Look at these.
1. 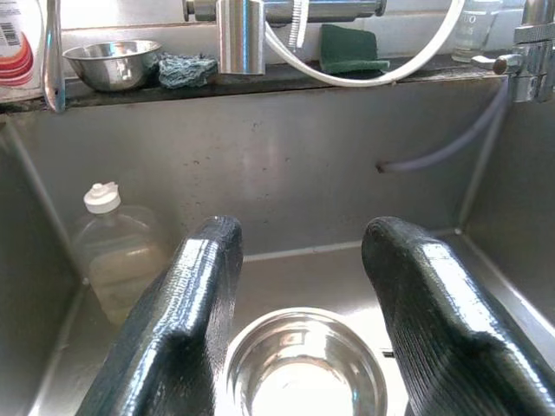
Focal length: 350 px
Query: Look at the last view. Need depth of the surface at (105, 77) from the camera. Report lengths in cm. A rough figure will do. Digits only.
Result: 31
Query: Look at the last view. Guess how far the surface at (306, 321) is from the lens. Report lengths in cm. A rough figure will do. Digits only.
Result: 34
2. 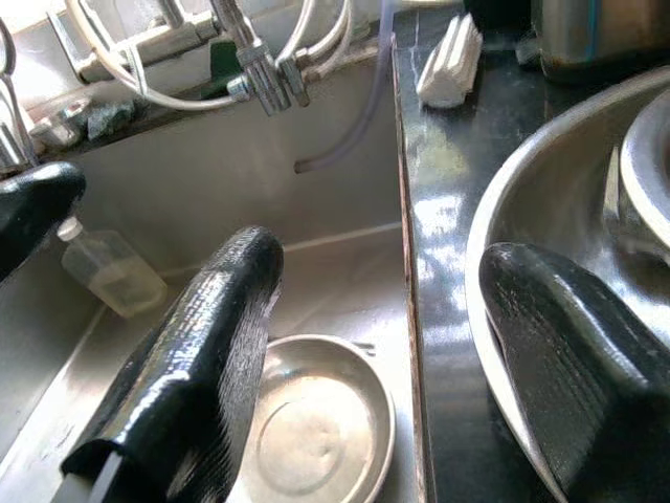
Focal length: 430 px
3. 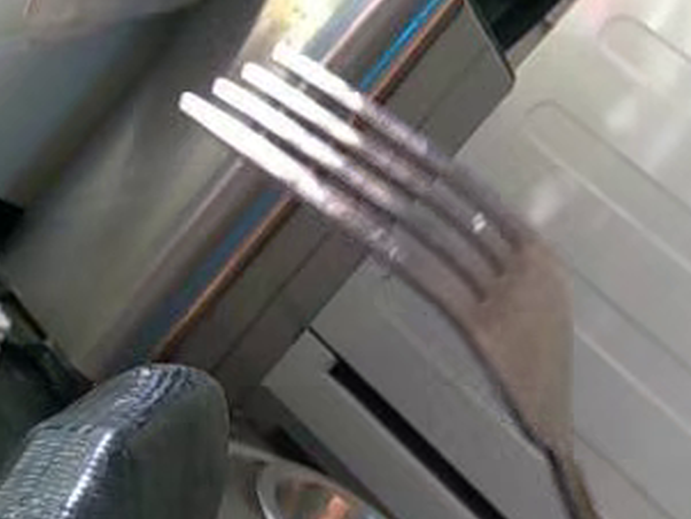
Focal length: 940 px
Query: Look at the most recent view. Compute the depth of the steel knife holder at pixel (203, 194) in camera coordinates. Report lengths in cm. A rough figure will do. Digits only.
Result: 39
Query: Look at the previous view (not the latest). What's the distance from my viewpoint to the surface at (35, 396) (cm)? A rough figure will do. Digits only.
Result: 52
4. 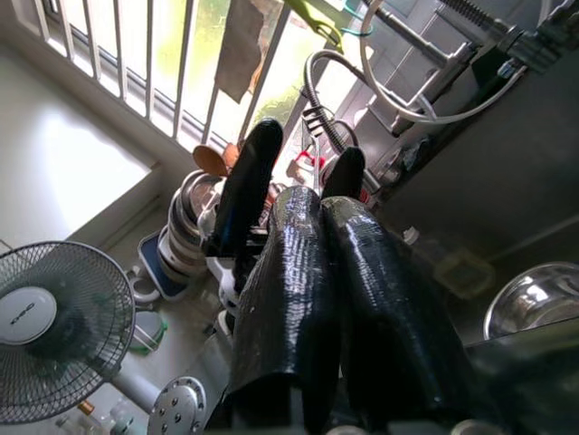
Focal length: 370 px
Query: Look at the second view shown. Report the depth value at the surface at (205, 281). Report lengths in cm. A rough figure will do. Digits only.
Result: 7
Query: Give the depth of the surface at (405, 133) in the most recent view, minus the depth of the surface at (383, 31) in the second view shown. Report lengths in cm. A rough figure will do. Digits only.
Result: 25
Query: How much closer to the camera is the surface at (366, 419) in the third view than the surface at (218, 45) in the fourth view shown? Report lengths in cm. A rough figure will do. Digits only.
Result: 22
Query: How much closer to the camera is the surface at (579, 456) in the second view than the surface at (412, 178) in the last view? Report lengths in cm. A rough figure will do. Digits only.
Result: 56
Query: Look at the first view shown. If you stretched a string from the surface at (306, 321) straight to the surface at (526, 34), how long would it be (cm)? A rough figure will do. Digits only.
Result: 29
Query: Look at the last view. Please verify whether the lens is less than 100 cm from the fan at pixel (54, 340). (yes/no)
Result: yes
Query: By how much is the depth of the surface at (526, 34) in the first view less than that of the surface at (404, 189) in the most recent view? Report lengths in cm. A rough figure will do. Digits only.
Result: 42
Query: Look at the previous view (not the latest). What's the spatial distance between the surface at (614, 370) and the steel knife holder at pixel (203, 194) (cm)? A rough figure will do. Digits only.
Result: 34
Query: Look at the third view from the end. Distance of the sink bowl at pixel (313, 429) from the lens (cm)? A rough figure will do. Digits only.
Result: 38
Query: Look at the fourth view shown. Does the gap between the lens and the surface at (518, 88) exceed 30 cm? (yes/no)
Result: yes
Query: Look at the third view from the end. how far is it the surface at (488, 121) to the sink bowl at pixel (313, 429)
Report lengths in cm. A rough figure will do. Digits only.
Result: 30
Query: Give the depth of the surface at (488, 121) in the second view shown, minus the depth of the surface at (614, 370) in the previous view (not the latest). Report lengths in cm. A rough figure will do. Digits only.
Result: -38
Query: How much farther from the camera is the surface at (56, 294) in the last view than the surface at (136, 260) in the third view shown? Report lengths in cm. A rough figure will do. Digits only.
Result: 37
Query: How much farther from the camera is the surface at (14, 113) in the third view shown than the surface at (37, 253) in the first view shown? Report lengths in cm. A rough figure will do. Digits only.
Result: 8
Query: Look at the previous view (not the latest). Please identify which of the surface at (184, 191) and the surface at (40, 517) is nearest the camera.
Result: surface at (40, 517)
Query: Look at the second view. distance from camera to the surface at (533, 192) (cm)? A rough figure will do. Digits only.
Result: 15
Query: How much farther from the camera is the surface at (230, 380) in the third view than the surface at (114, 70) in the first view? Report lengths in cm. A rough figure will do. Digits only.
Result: 11
